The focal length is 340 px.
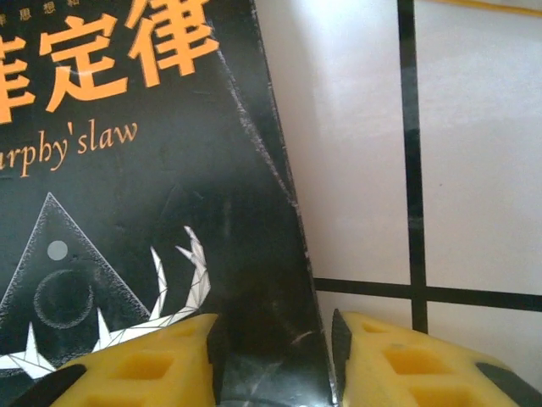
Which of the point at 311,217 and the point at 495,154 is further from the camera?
the point at 311,217

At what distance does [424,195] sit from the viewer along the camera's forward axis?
0.085 m

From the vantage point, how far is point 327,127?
3.76 inches

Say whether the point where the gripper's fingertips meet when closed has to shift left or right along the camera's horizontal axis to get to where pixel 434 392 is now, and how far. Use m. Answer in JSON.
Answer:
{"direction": "right", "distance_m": 0.026}

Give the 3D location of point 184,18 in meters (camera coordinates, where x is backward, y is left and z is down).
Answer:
(-0.097, 0.025, -0.055)

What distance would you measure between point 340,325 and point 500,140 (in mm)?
58

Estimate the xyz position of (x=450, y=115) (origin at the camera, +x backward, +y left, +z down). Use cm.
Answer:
(-8.0, -4.4, -2.2)

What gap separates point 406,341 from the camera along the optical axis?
2.77 inches

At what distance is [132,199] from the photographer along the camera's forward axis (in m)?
0.113

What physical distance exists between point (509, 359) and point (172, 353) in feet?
0.258

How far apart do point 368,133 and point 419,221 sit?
0.027 meters

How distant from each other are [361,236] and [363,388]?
0.040 m

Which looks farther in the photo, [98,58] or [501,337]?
[98,58]

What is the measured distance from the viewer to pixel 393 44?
8.5cm

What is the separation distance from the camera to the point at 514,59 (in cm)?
7.3

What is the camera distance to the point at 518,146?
7.4cm

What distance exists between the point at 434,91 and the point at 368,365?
0.212ft

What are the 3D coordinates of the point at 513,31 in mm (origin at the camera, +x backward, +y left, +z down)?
(-73, -53, -38)

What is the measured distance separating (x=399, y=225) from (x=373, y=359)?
3.8 centimetres

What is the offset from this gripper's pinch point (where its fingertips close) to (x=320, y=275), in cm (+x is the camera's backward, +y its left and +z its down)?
(-0.8, -1.3, -1.4)

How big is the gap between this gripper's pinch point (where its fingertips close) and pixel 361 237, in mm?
35

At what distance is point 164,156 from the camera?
0.363 feet

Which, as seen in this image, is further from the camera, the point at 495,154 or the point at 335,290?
the point at 335,290

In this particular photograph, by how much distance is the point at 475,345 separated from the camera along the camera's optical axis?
0.083m
